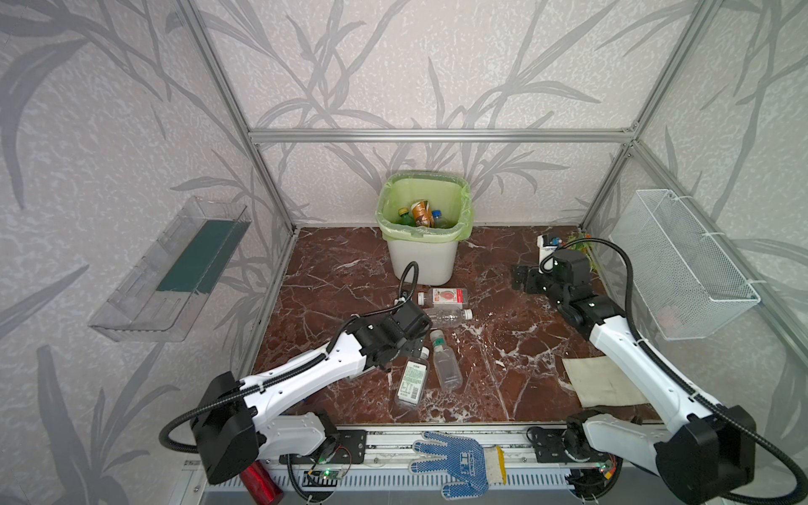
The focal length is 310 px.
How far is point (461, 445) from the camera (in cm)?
75.1
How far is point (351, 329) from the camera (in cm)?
54.6
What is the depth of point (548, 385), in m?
0.851
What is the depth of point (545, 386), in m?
0.852
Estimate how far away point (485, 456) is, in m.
0.730
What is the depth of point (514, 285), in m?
0.755
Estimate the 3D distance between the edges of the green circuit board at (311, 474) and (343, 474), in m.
0.076
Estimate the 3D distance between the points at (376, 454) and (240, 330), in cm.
55.7
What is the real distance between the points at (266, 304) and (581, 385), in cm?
101.8
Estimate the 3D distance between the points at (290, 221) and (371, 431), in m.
0.848
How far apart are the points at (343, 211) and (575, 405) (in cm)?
101.0
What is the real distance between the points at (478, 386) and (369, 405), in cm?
29.8
